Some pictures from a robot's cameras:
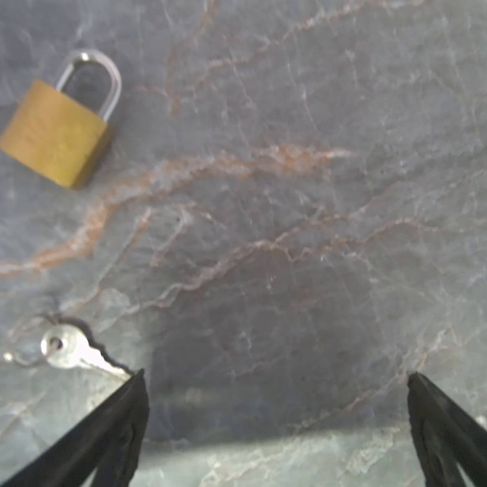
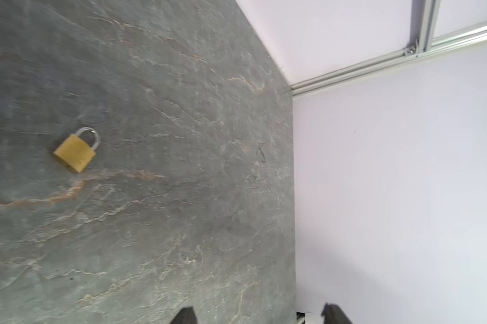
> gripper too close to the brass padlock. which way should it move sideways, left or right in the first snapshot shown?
right
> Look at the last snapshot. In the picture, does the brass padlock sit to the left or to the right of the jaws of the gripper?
left
